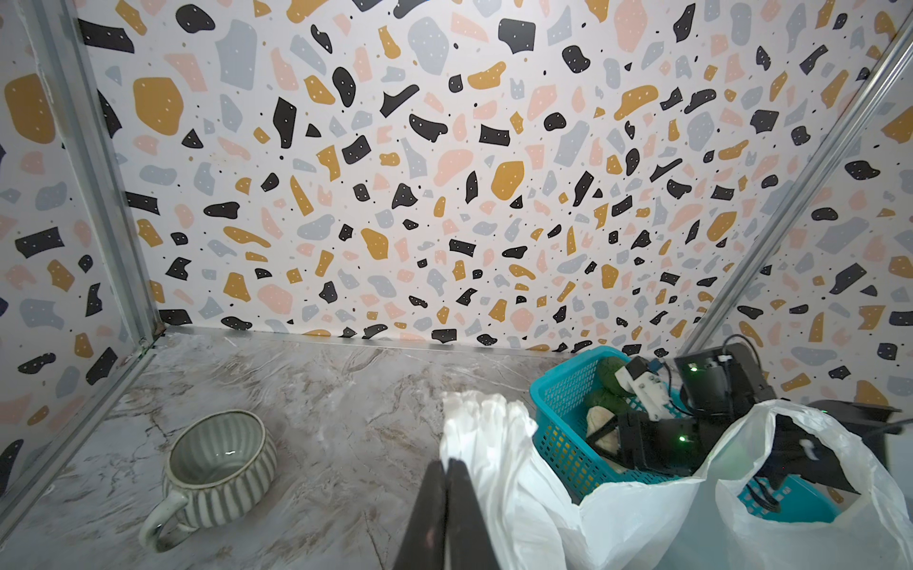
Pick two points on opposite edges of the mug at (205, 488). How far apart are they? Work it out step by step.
Physical size ≈ 9.6 cm
Edges: (181, 435), (221, 524)
Size in the image = √((221 - 181)² + (524 - 435)²) = 98 px
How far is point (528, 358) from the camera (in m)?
0.71
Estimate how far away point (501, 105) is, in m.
0.50
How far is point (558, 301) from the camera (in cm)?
71.8
